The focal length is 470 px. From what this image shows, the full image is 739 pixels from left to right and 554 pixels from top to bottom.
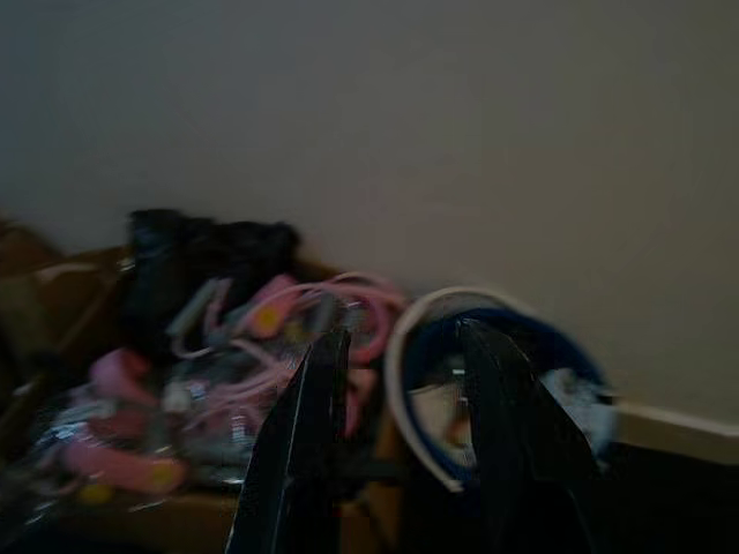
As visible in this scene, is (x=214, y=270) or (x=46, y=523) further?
(x=214, y=270)

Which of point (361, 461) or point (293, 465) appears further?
point (361, 461)

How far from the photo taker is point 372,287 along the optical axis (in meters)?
0.759

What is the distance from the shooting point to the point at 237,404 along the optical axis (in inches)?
24.22

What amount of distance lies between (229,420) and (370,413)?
7.25 inches

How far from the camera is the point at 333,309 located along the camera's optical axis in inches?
26.39

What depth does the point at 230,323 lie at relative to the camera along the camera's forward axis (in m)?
0.650

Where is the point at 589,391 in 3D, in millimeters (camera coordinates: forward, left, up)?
(652, -305, -169)

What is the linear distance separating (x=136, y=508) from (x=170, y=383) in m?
0.163

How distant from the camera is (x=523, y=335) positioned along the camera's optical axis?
0.733 m

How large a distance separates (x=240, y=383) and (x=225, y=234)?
11.32 inches

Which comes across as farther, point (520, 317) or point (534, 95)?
point (520, 317)

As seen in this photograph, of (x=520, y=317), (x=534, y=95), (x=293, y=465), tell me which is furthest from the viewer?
(x=520, y=317)

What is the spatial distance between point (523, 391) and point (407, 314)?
0.611 metres

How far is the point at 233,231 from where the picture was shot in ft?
2.675

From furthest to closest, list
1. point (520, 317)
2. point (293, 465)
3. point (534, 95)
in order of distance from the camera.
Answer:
point (520, 317), point (534, 95), point (293, 465)

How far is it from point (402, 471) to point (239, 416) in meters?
0.218

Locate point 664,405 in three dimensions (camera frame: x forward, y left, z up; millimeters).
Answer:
(805, -506, -233)

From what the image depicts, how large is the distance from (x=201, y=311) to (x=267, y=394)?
185 mm

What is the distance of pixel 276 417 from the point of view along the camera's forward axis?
8.0 cm

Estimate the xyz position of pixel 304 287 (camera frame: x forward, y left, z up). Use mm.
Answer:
(678, 94, -26)

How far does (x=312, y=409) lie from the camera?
0.080m

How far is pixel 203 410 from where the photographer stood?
2.056 ft
